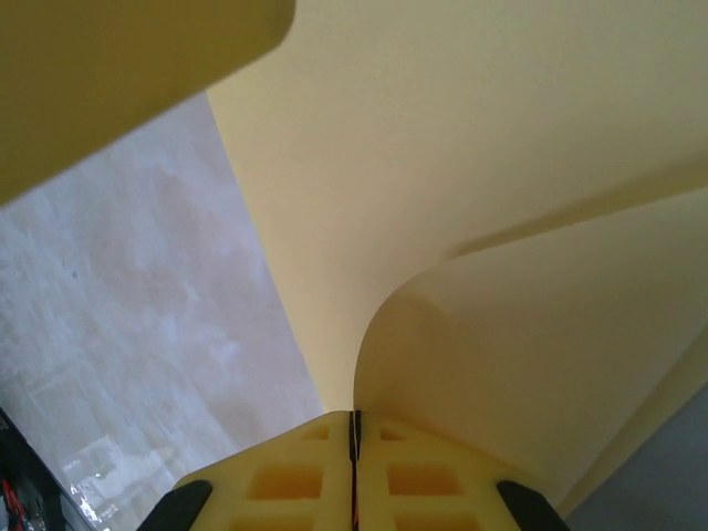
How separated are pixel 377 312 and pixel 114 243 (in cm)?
11.1

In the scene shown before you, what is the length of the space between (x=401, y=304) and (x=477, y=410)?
0.024 meters

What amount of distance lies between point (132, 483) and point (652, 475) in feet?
0.710

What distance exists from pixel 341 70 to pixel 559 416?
0.072m

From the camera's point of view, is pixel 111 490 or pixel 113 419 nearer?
pixel 113 419

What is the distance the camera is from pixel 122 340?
0.170 meters

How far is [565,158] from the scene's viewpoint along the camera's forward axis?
62mm

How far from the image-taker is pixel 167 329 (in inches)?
5.72

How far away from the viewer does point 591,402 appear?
6.8cm

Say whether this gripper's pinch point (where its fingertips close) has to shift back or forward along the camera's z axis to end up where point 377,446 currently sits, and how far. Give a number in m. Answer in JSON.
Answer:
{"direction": "back", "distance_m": 0.020}

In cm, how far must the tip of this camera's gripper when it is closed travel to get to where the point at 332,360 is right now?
1.8

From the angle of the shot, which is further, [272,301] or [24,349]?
[24,349]

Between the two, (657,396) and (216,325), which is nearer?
(657,396)

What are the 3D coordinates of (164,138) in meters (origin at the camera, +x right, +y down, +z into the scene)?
(-0.053, -0.036, 0.120)

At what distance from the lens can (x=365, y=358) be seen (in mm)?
95

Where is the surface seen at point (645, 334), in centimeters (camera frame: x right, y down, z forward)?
(4.2, 0.9, 6.2)

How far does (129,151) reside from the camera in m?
0.132

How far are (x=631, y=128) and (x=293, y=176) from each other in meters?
0.062

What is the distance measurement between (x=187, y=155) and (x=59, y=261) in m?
0.117

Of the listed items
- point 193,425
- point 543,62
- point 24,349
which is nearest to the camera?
point 543,62

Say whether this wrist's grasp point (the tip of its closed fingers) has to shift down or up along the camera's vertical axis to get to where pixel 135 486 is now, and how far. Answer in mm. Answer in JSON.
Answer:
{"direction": "down", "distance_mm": 66}

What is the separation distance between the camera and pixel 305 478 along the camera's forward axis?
0.070 metres

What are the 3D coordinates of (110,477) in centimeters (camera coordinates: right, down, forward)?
(-12.6, 10.7, 22.2)

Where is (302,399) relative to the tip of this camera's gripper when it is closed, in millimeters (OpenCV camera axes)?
(-14, -2, 18)

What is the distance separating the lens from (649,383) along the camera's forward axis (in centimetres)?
6.3

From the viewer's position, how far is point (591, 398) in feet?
0.224

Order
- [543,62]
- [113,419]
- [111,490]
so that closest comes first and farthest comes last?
[543,62] → [113,419] → [111,490]
